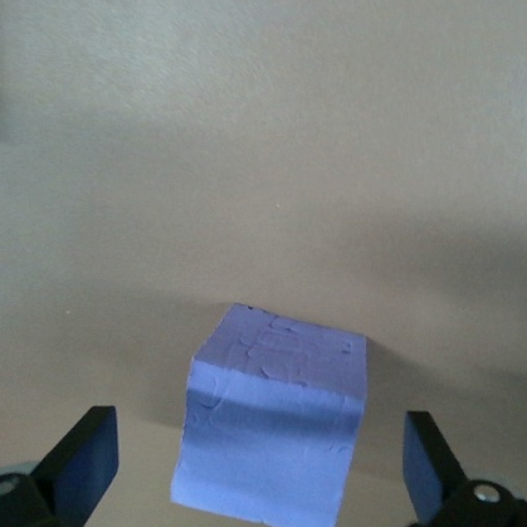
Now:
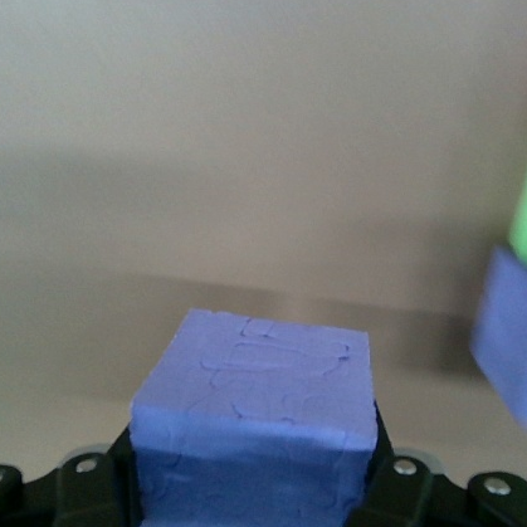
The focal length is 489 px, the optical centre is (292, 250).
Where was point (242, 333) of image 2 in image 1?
moved
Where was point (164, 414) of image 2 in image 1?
moved
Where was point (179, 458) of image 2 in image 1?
moved
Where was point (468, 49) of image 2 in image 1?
out of view
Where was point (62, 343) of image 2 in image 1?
out of view
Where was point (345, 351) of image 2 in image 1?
moved
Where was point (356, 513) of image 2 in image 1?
on the gripper
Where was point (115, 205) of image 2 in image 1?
out of view
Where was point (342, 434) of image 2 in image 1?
moved
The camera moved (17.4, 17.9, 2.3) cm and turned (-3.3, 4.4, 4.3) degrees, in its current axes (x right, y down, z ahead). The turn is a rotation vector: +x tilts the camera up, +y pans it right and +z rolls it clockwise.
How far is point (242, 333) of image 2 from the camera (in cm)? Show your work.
Match in image 1: it moved, so can't triangulate
Depth ≈ 16.3 cm
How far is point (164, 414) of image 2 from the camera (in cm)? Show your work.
Match in image 1: it moved, so can't triangulate
Depth ≈ 12.1 cm
